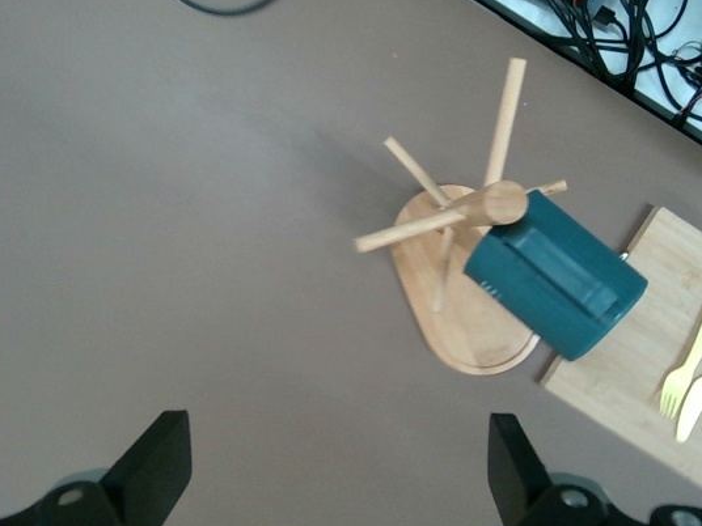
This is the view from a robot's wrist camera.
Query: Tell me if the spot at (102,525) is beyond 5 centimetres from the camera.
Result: Yes.
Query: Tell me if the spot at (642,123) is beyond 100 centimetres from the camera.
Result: No.
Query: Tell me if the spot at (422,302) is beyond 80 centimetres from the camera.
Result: No.
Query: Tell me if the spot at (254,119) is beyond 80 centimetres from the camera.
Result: No.
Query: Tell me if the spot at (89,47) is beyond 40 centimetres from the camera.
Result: Yes.
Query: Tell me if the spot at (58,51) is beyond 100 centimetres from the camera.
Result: No.
